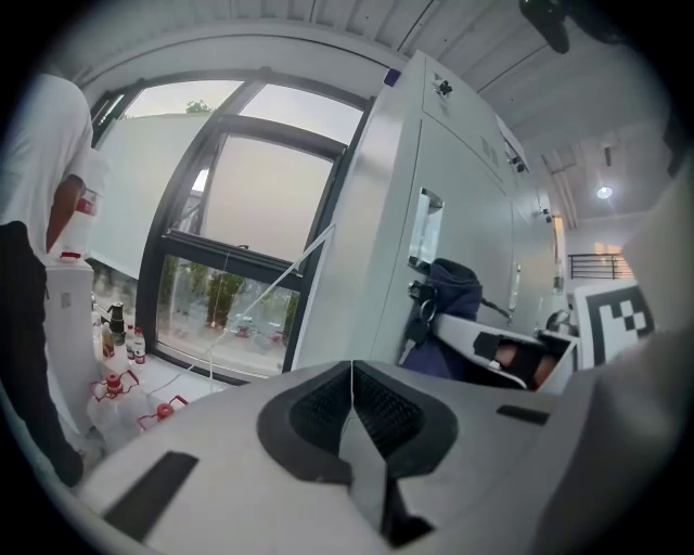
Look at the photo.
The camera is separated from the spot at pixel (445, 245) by 19.6cm.
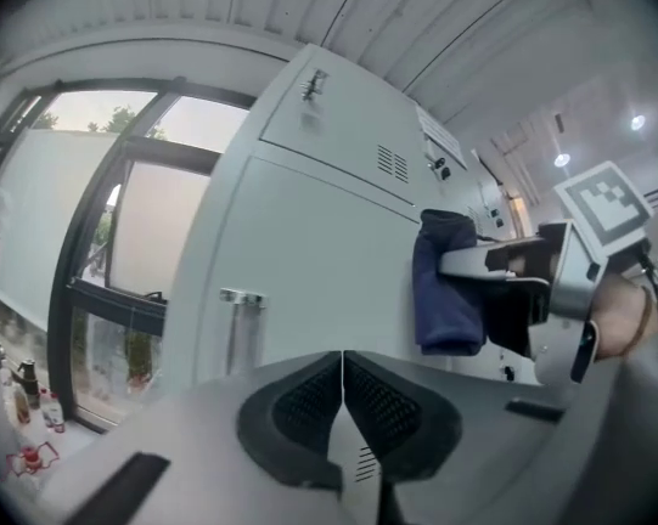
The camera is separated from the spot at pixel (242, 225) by 16.8cm.
